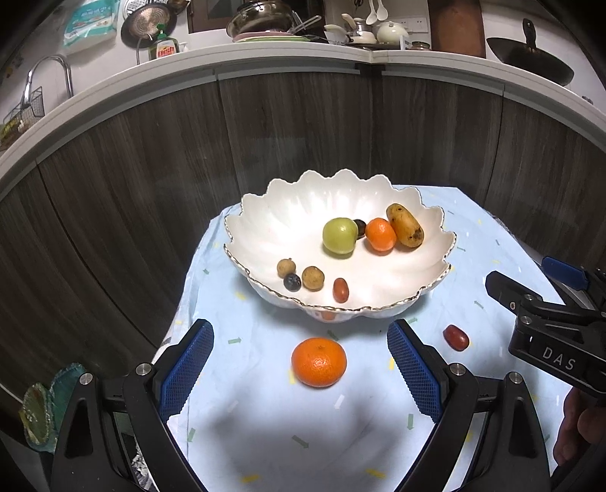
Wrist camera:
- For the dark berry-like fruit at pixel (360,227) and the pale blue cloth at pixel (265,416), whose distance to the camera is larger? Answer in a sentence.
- Of the dark berry-like fruit at pixel (360,227) and the pale blue cloth at pixel (265,416), the camera is farther from the dark berry-like fruit.
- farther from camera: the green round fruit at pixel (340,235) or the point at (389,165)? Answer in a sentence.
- Between the green round fruit at pixel (340,235) and the point at (389,165), the more distant from the lens is the point at (389,165).
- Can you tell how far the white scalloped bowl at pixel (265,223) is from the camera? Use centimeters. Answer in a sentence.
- The distance from the camera to the white scalloped bowl at pixel (265,223) is 33.7 cm.
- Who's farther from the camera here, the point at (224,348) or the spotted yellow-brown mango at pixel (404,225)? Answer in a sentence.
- Of the two, the point at (224,348) and the spotted yellow-brown mango at pixel (404,225), the farther is the spotted yellow-brown mango at pixel (404,225).
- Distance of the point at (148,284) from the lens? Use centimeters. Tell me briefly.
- The point at (148,284) is at a depth of 46.9 cm.
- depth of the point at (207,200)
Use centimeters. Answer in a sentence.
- The camera is separated from the point at (207,200) by 46.2 cm.
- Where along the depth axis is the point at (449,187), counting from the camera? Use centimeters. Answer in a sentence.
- The point at (449,187) appears at a camera distance of 45.4 cm.
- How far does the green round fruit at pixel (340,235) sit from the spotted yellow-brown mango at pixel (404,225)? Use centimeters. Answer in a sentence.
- The spotted yellow-brown mango at pixel (404,225) and the green round fruit at pixel (340,235) sit about 8.6 cm from each other.
